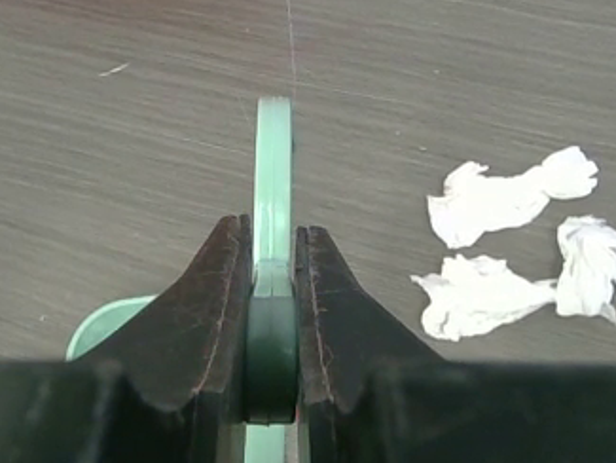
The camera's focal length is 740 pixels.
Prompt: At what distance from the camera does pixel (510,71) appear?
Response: 53.0 cm

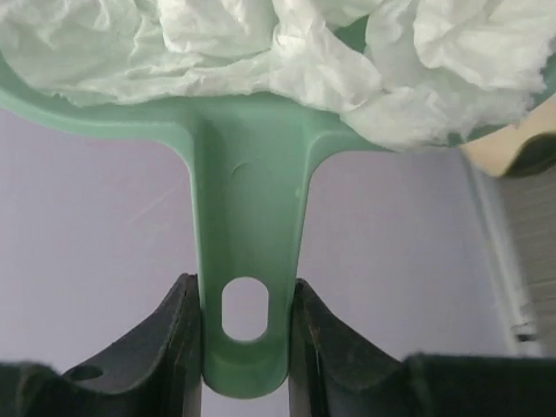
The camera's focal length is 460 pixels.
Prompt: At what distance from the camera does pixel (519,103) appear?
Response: 9.4 cm

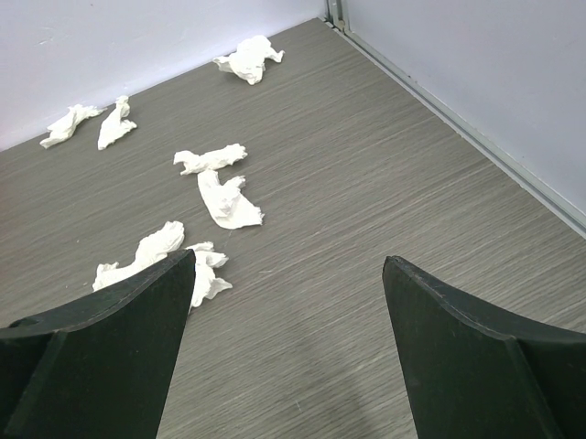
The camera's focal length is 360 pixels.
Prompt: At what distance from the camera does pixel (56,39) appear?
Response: 51.7 cm

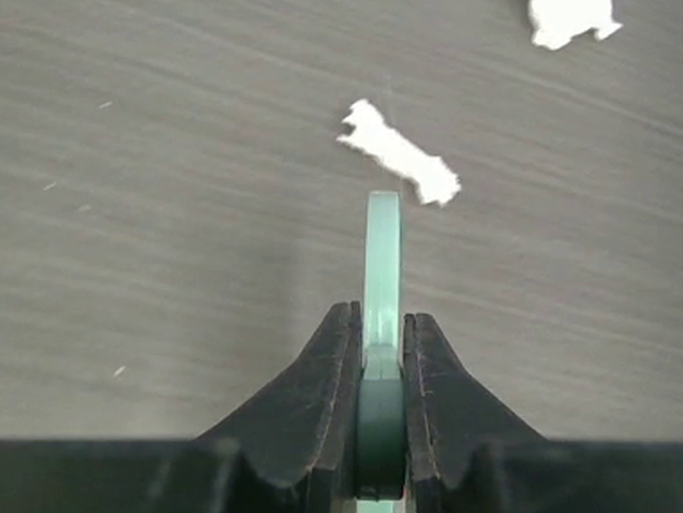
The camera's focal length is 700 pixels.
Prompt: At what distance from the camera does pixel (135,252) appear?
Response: 39.1 cm

